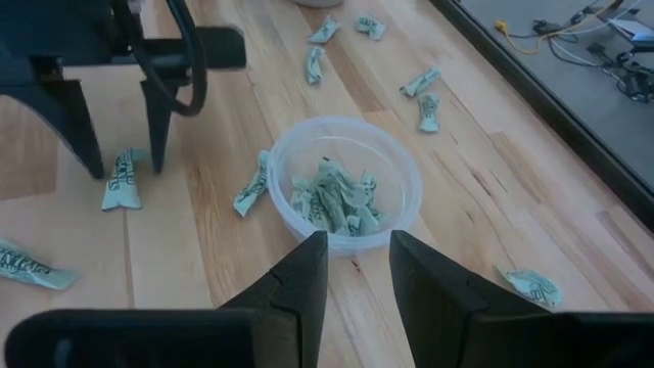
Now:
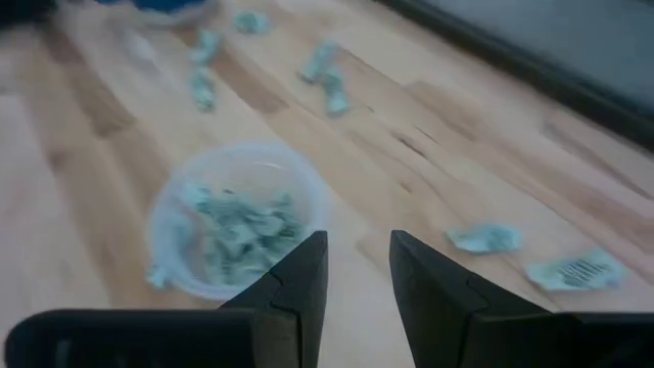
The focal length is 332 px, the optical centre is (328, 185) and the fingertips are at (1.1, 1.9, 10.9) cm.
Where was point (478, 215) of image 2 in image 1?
[527, 264]
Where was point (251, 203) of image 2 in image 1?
[343, 174]
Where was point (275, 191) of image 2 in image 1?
[365, 173]
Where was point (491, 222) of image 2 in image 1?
[537, 272]
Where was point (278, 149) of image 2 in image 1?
[380, 132]
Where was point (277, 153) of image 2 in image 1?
[378, 136]
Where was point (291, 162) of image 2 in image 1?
[390, 148]
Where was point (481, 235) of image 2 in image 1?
[527, 279]
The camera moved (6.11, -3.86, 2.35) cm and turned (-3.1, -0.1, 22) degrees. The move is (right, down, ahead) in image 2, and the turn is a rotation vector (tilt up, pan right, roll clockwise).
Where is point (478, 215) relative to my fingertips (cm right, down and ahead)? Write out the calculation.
In image 1: (527, 264)
Lens distortion: small
Corrected for the turn = (527, 264) rotated by (3.1, 0.1, -22) degrees = (538, 166)
Shift in x = 538 - 478 = 60 px
Pixels from centre = 538 - 328 = 210 px
Depth = (focal length × move right - pixels from centre × move ahead) / shift = (332 × 6.11 - 210 × 2.35) / 60 = (2028.52 - 493.5) / 60 = 1535.02 / 60 = 25.6 cm
Right of the camera = (x - centre x) × depth / focal length = (478 - 328) × 25.6 / 332 = 11.6 cm
Down from the camera = (y - centre y) × depth / focal length = (215 - 185) × 25.6 / 332 = 2.3 cm
From the fingertips = (right, down, depth) - fingertips = (11.6, 2.3, 25.6) - (1.1, 1.9, 10.9) = (10.5, 0.4, 14.7) cm
If I closed now, would that point be between the fingertips? no
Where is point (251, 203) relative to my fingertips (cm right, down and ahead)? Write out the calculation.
In image 1: (343, 174)
Lens distortion: small
Corrected for the turn = (343, 174) rotated by (3.1, 0.1, -22) degrees = (335, 151)
Shift in x = 335 - 251 = 84 px
Pixels from centre = 335 - 328 = 7 px
Depth = (focal length × move right - pixels from centre × move ahead) / shift = (332 × 6.11 - 7 × 2.35) / 84 = (2028.52 - 16.45) / 84 = 2012.07 / 84 = 24.0 cm
Right of the camera = (x - centre x) × depth / focal length = (251 - 328) × 24.0 / 332 = -5.6 cm
Down from the camera = (y - centre y) × depth / focal length = (203 - 185) × 24.0 / 332 = 1.3 cm
From the fingertips = (right, down, depth) - fingertips = (-5.6, 1.3, 24.0) - (1.1, 1.9, 10.9) = (-6.7, -0.6, 13.1) cm
If I closed now, would that point be between the fingertips? no
